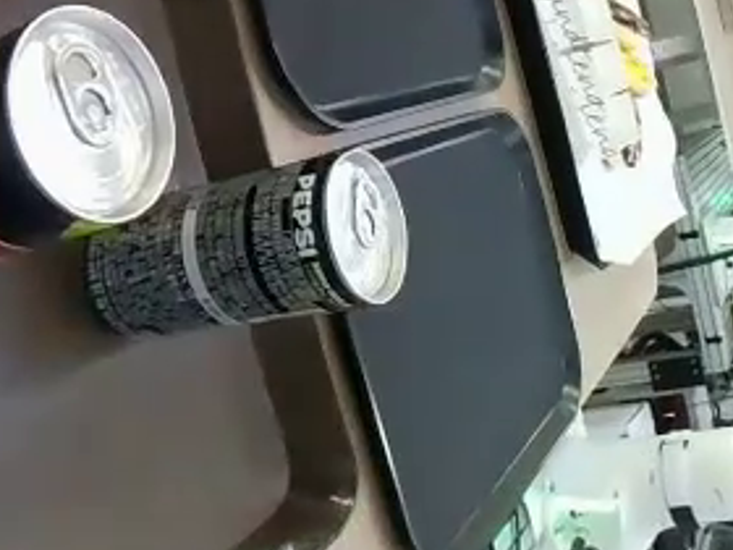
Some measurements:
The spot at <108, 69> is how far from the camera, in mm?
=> Around 220 mm.
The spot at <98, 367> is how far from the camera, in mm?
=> Around 353 mm.
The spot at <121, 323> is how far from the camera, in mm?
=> Around 352 mm.
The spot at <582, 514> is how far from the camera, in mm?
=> Around 1083 mm.
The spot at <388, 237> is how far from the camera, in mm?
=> Around 322 mm.
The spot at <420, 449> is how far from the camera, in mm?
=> Around 560 mm.
